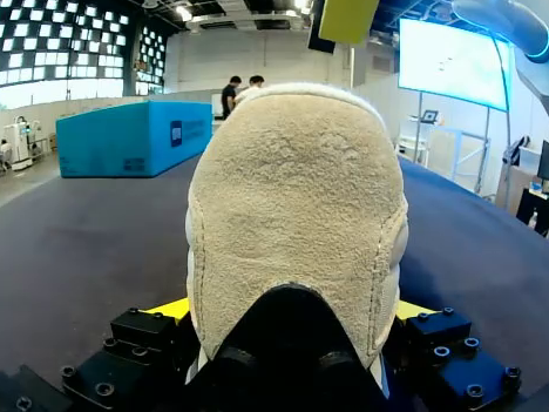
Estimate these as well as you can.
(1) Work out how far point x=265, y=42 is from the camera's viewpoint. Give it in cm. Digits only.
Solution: 566.8
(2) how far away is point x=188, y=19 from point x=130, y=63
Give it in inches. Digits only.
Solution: 75.6
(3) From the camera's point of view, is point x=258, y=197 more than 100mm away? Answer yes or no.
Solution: no
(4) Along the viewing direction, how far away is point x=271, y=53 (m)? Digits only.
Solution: 5.776
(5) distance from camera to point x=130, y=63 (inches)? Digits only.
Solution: 194.7
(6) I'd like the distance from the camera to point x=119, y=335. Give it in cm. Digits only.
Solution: 6.9
